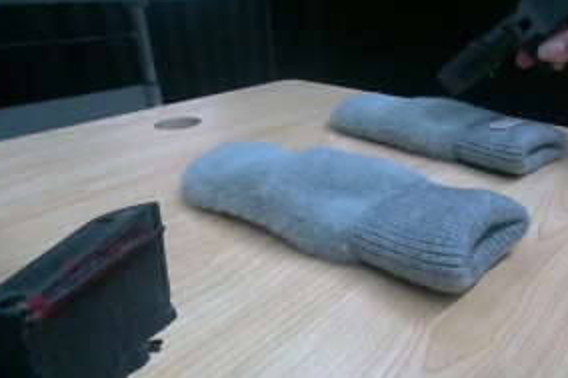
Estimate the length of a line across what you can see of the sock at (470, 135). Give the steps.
Actual span ~ 20.6 cm
Edge pixels: (340, 102), (557, 158)
Apparent span = sqrt((557 - 340)**2 + (158 - 102)**2) = 224 px
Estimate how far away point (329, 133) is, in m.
0.444
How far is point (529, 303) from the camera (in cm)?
20.4
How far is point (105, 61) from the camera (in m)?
1.475
